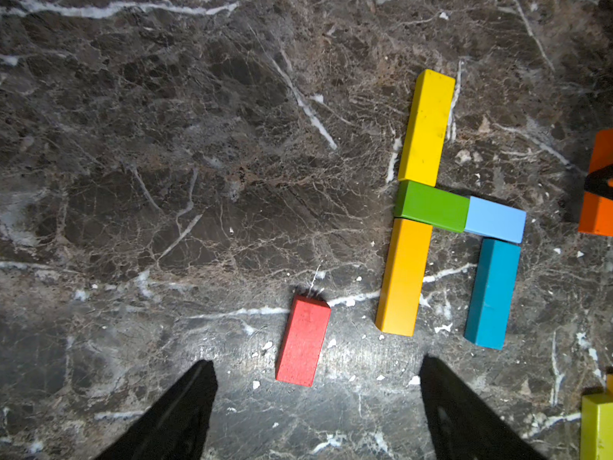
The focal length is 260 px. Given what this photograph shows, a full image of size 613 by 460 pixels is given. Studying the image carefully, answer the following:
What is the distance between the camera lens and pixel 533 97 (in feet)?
0.806

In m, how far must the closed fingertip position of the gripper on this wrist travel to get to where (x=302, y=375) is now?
0.125

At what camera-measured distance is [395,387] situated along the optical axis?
9.22 inches

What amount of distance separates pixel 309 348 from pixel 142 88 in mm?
228

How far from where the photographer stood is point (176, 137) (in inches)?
7.95

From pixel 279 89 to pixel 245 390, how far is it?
0.764 feet

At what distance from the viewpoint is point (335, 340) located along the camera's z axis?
22.5 centimetres

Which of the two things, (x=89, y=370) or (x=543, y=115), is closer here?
(x=89, y=370)

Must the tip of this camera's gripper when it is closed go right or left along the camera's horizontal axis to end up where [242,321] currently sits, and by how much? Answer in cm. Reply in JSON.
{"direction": "left", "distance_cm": 5.5}

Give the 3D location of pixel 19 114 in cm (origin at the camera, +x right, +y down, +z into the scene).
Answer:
(-20.4, -7.7, 18.7)

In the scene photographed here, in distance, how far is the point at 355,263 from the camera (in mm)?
225

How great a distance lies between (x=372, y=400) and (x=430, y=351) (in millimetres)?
67

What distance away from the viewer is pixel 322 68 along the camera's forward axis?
21.6 cm

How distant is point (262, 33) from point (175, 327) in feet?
0.759

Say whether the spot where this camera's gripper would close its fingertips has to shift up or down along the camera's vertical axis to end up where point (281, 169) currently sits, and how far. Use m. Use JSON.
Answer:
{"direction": "up", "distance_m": 0.095}

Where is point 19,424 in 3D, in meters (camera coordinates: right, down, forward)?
(-0.205, 0.130, 0.193)

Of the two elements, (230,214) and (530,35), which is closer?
(230,214)

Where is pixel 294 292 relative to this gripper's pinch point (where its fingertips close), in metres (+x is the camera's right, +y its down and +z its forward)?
(-0.013, 0.001, 0.122)

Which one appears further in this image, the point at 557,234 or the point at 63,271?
the point at 557,234

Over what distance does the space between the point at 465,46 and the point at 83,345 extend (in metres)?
0.398

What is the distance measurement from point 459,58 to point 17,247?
388mm

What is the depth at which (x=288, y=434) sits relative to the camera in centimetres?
22.2

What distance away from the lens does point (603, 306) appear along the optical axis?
26.4 centimetres

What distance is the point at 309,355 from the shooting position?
20.7 centimetres

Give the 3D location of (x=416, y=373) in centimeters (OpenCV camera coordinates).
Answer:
(10.1, 12.3, 23.7)
